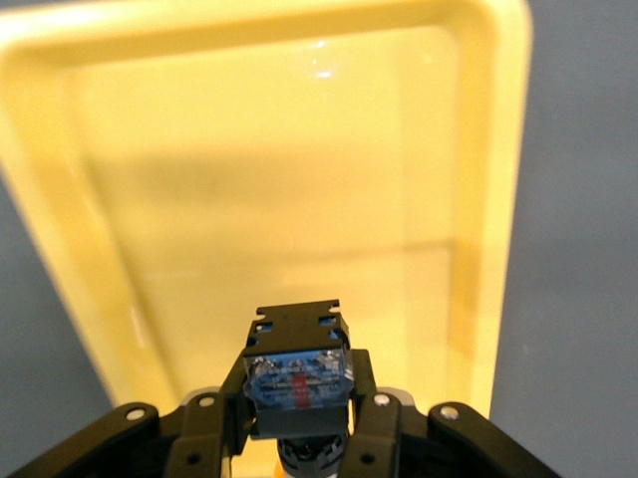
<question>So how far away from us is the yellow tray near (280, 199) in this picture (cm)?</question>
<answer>23.6 cm.</answer>
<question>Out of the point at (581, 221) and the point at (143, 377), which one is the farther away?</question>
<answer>The point at (143, 377).</answer>
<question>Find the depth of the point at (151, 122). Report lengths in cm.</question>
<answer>21.6 cm.</answer>
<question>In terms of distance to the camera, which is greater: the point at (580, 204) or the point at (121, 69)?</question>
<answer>The point at (580, 204).</answer>
